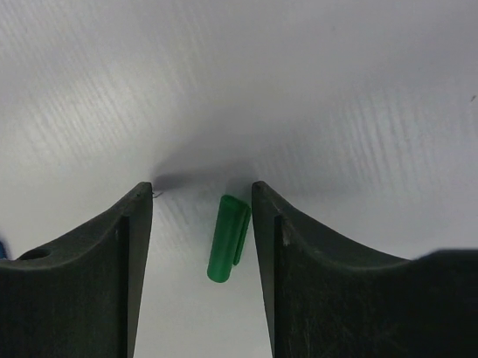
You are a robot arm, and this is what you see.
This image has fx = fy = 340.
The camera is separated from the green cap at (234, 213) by 0.15 meters.
